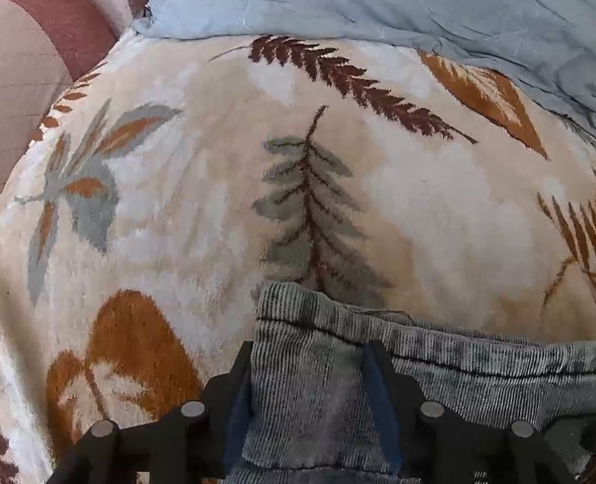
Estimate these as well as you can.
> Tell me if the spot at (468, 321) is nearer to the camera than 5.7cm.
No.
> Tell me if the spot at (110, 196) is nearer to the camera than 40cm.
Yes.
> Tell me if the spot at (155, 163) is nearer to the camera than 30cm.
Yes.
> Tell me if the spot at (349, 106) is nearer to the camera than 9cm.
No.
